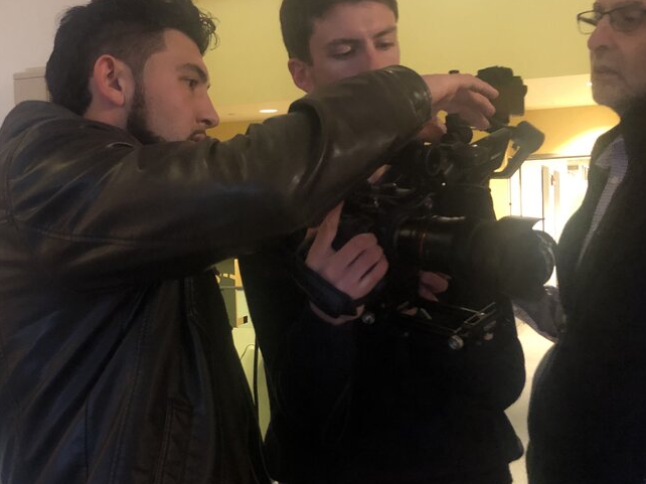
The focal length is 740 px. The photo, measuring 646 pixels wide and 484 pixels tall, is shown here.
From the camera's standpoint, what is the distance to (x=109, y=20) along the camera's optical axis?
92 centimetres

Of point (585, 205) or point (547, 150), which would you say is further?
point (547, 150)

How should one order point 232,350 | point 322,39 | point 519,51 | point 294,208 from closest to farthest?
point 294,208 < point 232,350 < point 322,39 < point 519,51

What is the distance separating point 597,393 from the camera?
1.12 m

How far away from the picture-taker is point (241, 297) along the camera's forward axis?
3109 millimetres

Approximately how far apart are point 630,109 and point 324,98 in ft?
2.23

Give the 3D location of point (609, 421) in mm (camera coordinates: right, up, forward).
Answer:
(423, -265, 1097)

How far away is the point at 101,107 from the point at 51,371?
325 mm

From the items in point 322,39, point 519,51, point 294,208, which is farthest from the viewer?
point 519,51

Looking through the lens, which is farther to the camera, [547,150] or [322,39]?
[547,150]

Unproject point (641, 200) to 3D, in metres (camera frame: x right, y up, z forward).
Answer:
(0.46, 0.06, 1.09)

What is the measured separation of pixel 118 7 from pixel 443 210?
1.54 feet

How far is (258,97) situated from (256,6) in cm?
52

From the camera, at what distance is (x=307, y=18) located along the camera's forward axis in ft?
3.68

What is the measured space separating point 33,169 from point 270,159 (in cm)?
24

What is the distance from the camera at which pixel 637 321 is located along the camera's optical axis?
3.51 feet

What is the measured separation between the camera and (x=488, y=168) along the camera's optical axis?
89 cm

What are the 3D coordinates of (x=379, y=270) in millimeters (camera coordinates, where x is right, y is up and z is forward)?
(60, -30, 791)

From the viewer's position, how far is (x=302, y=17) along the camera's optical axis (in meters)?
1.13

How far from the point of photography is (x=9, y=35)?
1.26 m

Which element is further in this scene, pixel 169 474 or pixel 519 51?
pixel 519 51

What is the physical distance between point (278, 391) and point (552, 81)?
3574 millimetres

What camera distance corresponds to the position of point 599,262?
3.70 ft
